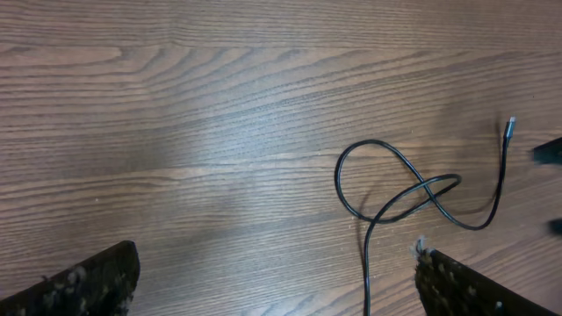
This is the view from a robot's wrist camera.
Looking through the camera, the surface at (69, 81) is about 10.4 inches away.
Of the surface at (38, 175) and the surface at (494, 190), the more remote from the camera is the surface at (494, 190).
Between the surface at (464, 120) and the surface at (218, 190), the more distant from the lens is the surface at (464, 120).
